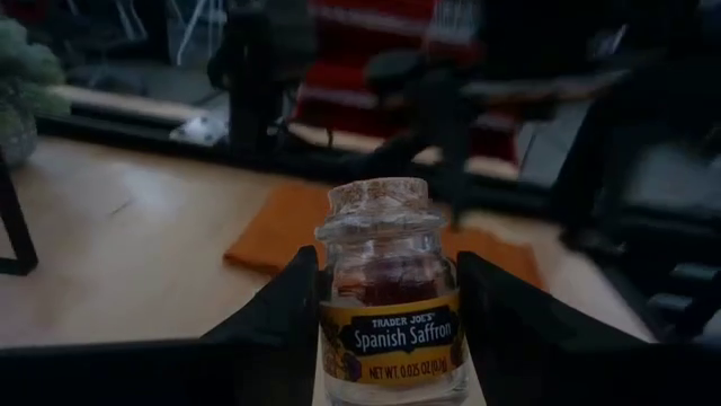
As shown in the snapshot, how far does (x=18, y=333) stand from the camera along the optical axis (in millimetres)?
184

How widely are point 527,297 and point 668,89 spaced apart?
153 mm

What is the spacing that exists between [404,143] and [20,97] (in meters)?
0.331

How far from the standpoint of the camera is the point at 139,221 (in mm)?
283

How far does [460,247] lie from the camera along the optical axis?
0.307m

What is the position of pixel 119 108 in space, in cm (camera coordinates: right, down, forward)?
(-29.7, -11.9, 44.1)

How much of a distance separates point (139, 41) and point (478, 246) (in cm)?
369.6

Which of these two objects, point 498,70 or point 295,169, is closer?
point 498,70

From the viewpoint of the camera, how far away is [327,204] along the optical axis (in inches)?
13.39

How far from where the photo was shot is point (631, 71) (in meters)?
0.171

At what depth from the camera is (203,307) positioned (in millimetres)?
217

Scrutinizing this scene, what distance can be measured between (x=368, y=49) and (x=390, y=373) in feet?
5.894

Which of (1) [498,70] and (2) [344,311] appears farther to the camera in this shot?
(1) [498,70]

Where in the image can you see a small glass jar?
(389,288)

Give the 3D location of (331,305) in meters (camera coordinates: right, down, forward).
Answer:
(-0.008, 0.026, 0.095)

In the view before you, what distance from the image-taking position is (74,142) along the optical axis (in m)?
0.389

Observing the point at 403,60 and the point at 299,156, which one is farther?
the point at 299,156

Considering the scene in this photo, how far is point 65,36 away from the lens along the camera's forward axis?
2.983m
